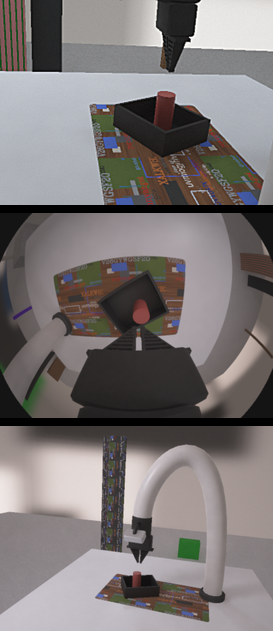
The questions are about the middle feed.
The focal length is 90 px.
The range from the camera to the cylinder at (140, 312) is 16 cm.
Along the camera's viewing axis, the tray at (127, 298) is 22 cm out.
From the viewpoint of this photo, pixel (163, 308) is 21 cm away.
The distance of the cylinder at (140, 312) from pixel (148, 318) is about 2 cm.
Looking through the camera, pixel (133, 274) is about 19 cm away.
